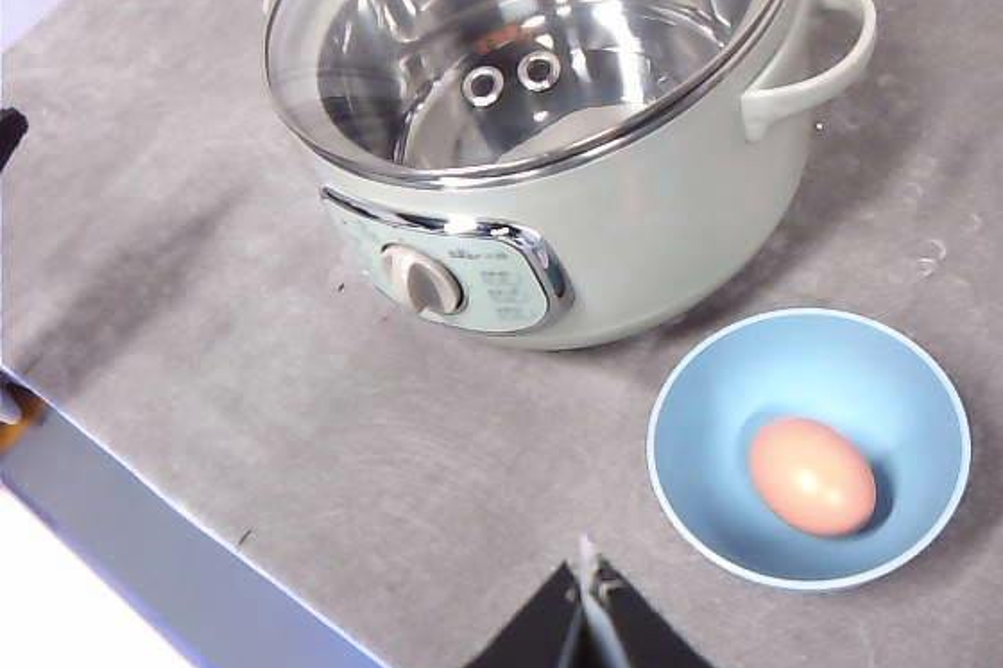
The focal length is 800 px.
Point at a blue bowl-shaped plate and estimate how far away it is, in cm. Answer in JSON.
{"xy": [833, 368], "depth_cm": 35.2}
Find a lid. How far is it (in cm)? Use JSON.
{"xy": [412, 90], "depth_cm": 44.2}
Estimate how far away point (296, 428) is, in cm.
44.2
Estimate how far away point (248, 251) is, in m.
0.52
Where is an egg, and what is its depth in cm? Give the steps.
Position in the image: (810, 471)
Edges: (755, 439), (871, 517)
Size in the image = sqrt((871 - 755)^2 + (517 - 439)^2) = 140 px
Actual size: about 5.6 cm
Distance = focal length * actual size / size in the image = 800 * 5.6 / 140 = 32.0 cm
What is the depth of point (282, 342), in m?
0.47
